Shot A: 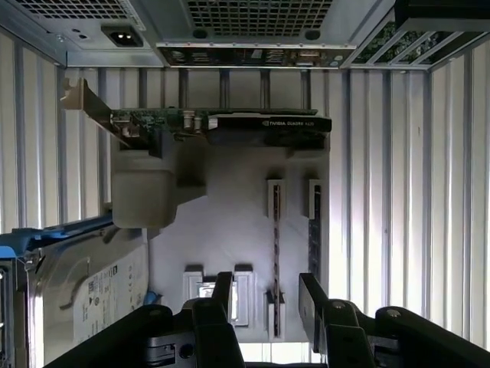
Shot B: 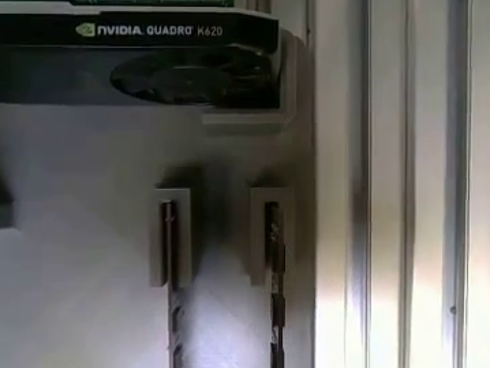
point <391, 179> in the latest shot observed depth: 216mm
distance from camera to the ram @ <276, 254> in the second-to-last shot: 285mm
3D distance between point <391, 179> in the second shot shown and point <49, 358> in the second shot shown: 153mm
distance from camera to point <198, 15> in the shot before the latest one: 193mm
